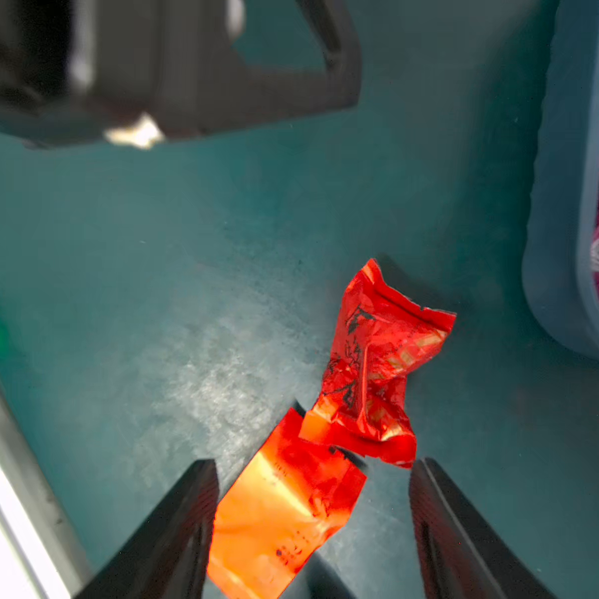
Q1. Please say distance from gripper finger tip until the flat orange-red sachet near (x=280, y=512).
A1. roughly 9.7 cm

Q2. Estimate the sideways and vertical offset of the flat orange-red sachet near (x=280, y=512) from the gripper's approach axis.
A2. 1.3 cm left, then 8.4 cm down

